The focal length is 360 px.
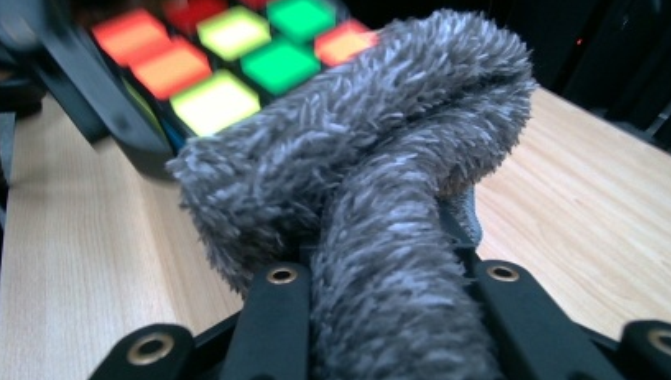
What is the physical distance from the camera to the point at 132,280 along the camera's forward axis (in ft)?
0.715

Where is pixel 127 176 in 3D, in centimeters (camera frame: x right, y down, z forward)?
(-16.4, -1.0, 28.2)

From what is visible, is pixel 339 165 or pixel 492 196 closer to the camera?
pixel 339 165

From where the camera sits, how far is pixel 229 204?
82 millimetres

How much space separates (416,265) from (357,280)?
0.036ft

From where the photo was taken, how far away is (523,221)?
293mm

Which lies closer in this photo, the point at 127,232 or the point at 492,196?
the point at 127,232

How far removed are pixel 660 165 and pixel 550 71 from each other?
1.229 m

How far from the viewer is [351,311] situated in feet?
0.205

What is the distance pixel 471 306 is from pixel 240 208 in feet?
0.171

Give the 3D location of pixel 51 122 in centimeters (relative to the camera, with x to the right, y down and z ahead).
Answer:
(-25.5, -6.1, 32.3)

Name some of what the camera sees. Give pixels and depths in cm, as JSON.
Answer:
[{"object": "grey fuzzy cloth", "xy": [379, 176], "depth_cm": 7.9}]

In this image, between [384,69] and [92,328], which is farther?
[92,328]

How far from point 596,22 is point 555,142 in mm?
1220

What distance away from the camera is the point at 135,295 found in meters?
0.211

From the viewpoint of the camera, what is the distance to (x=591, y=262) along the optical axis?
0.876 ft

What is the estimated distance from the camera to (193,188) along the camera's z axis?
85 mm

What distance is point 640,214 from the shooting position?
314mm
